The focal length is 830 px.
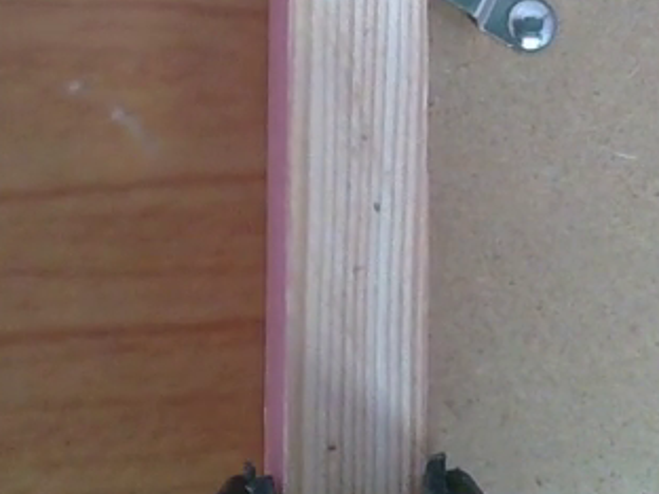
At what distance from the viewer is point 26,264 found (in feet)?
0.33

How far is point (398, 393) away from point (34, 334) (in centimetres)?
4.5

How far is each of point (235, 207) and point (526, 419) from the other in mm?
50

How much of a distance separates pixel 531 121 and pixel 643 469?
0.176 ft

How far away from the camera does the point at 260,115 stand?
105mm

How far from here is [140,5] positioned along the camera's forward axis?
0.10 meters

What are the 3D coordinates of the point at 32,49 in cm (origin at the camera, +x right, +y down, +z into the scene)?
(-3.6, -2.4, 9.9)

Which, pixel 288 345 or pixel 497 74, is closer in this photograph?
pixel 288 345

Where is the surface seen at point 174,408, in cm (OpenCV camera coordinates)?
(-1.9, 2.0, 10.3)

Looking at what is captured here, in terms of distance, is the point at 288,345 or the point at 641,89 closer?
the point at 288,345

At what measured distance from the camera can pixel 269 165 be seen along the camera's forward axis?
9.6 centimetres

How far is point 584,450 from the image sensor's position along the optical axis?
0.12 m

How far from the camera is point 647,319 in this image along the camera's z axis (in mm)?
121

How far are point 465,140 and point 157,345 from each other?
49 millimetres

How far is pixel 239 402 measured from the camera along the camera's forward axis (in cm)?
10.5

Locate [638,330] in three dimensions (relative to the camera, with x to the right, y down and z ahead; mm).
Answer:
(45, 12, 121)

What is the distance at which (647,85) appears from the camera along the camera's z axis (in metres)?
0.12

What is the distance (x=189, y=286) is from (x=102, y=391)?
0.02 m

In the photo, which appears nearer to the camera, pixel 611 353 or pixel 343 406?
pixel 343 406

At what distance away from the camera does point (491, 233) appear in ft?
0.37

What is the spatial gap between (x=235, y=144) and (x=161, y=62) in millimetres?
14
